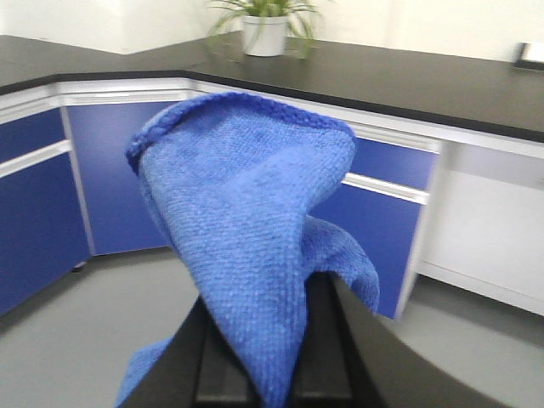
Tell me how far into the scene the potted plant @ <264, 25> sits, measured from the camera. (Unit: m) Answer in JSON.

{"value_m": 1.40}

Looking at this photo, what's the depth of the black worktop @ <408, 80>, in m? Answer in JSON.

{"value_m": 1.22}

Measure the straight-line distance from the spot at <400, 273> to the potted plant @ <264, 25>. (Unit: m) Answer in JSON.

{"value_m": 0.90}

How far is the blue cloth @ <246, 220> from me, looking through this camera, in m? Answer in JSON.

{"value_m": 0.10}

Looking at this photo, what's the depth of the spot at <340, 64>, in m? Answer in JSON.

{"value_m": 1.39}

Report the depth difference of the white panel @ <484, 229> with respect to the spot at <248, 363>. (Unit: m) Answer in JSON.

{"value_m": 1.33}

